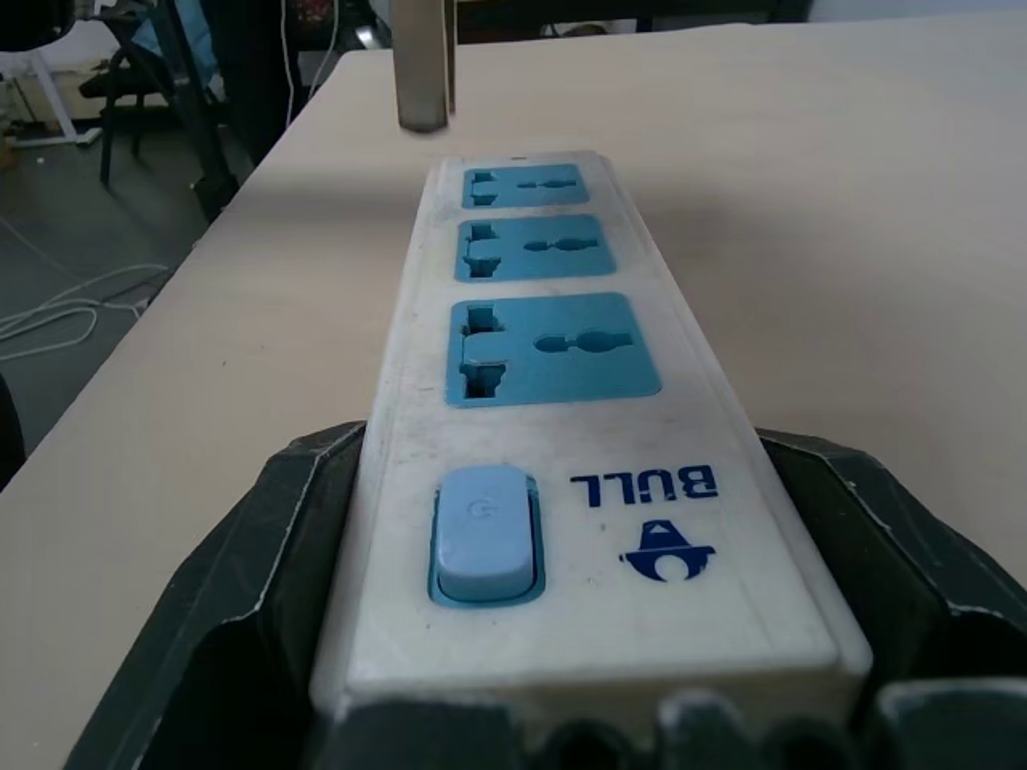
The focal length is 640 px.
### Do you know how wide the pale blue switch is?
10 mm.

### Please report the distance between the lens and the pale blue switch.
70 mm.

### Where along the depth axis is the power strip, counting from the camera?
70 mm.

